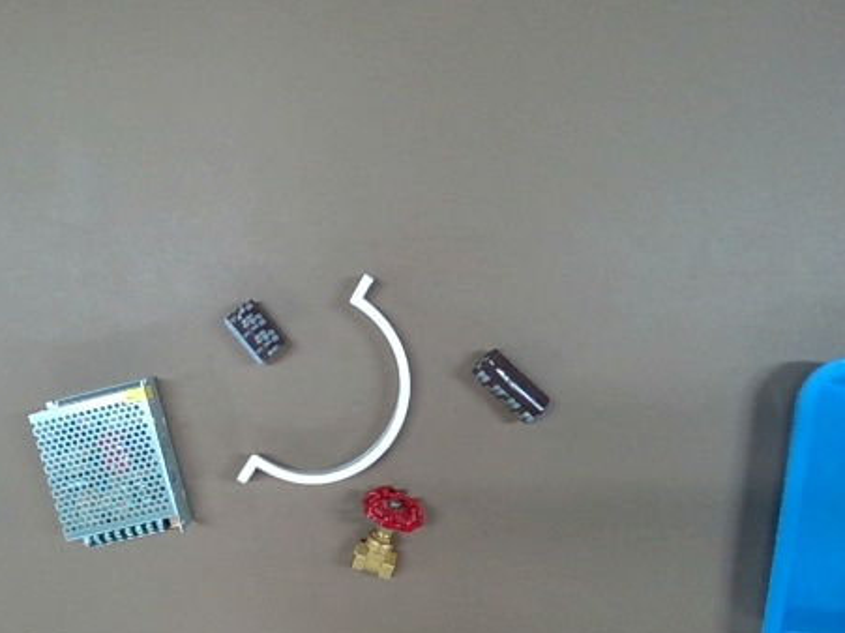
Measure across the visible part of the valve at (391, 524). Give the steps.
Physical size ≈ 7.7 cm
Edge pixels: (382, 577), (398, 489)
Size in the image = √((398 − 382)² + (577 − 489)²) = 89 px
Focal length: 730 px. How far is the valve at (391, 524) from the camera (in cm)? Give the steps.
Distance from the camera = focal length × physical size / size in the image = 730 × 7.7 / 89 = 63.2 cm
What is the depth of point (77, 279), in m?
0.61
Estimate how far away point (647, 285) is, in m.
0.59
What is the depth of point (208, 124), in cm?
58.9
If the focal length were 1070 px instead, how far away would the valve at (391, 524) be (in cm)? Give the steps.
Distance from the camera = focal length × physical size / size in the image = 1070 × 7.7 / 89 = 92.6 cm
